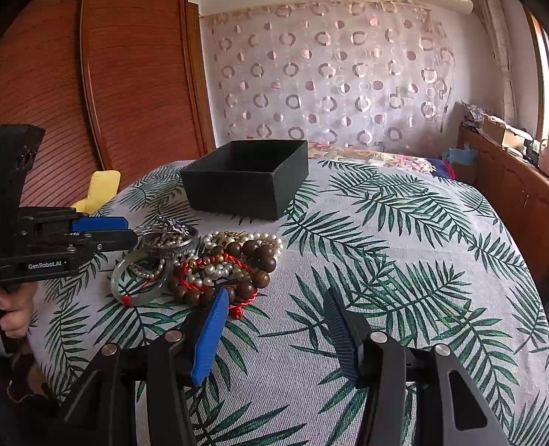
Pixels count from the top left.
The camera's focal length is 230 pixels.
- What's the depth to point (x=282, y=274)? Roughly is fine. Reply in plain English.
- 18 cm, roughly.
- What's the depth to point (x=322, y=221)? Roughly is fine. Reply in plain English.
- 24 cm, roughly.
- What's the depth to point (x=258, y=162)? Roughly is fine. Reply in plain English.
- 34 cm, roughly.
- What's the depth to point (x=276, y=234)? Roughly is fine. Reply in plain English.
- 23 cm, roughly.
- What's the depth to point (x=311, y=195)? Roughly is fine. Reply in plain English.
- 29 cm, roughly.
